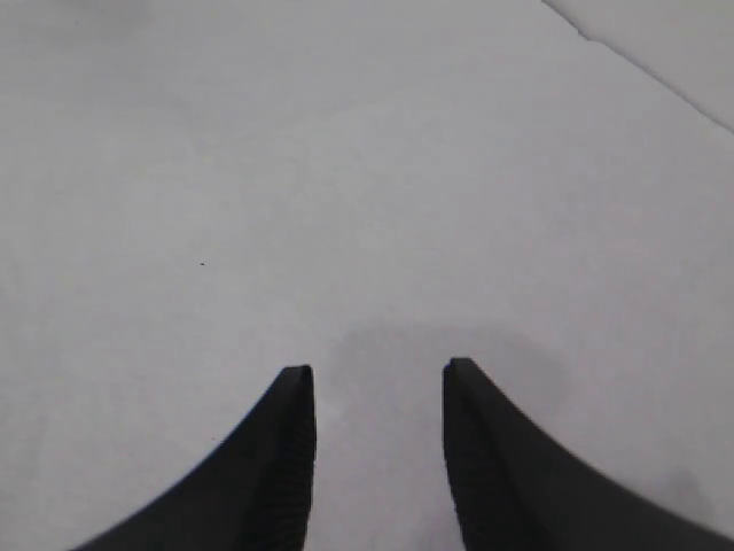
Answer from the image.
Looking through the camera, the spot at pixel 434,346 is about 23.2 cm away.
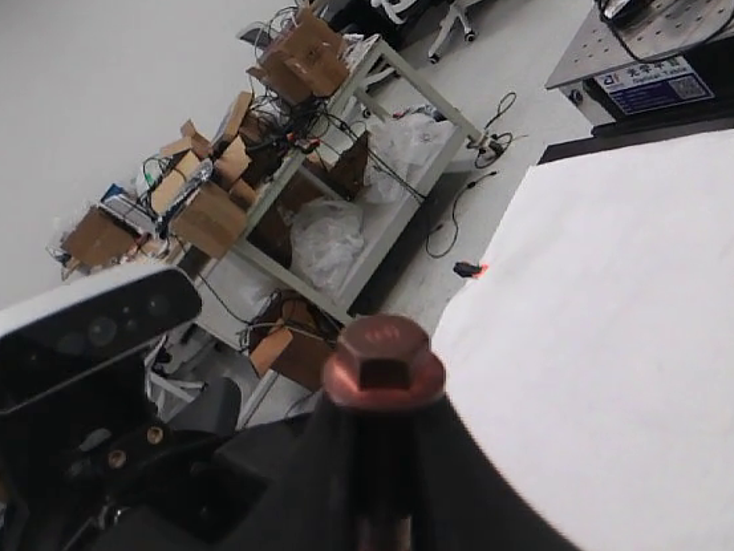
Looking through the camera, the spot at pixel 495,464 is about 57.2 cm away.
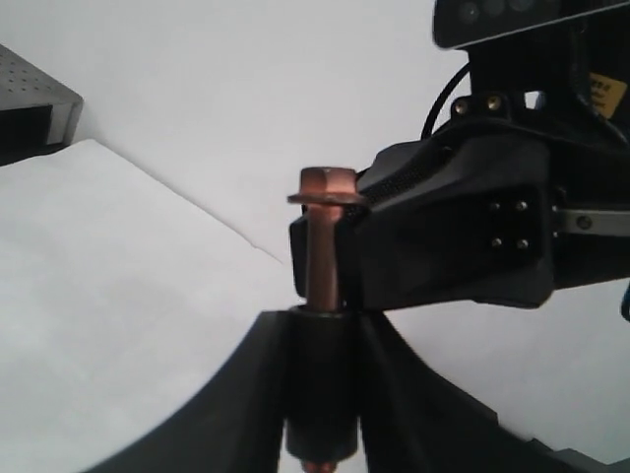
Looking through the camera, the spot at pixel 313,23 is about 64.7 cm away.
